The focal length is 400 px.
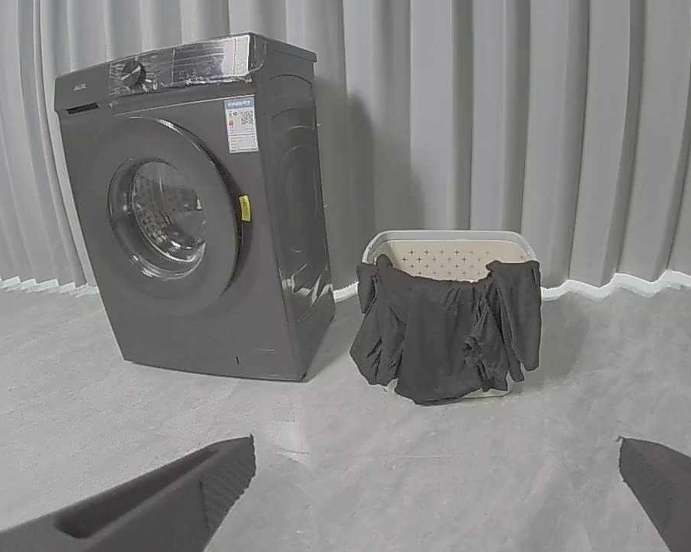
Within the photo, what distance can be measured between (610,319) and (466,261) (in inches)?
23.24

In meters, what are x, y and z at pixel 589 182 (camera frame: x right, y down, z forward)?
(0.847, -0.325, 1.192)

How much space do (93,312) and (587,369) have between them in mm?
1828

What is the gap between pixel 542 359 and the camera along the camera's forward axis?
1020mm

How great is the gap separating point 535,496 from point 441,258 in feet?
2.057

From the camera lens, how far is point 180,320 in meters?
1.057

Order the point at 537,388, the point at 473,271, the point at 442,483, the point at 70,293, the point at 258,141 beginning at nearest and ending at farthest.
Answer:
the point at 442,483
the point at 258,141
the point at 537,388
the point at 473,271
the point at 70,293

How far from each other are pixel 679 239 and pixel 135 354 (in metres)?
1.980

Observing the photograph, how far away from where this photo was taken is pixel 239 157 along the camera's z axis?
82.6 cm

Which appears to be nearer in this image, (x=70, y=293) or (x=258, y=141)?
(x=258, y=141)

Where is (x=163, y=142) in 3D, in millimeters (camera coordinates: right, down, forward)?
(-402, -280, 817)

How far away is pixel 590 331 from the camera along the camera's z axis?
1093mm

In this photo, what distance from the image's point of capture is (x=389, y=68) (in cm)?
117.1

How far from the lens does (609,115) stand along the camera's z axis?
1.060 metres

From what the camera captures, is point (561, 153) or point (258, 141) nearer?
point (258, 141)

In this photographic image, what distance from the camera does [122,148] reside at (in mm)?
881

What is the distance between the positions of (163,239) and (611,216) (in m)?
1.437

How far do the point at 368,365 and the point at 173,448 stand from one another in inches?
19.89

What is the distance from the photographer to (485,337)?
0.760 meters

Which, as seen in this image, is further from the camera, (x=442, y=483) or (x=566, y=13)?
(x=566, y=13)

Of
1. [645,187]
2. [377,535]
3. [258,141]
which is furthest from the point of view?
[645,187]

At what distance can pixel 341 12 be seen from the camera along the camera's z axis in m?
1.162

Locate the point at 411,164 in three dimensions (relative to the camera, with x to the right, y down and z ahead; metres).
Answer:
(0.224, -0.391, 1.340)
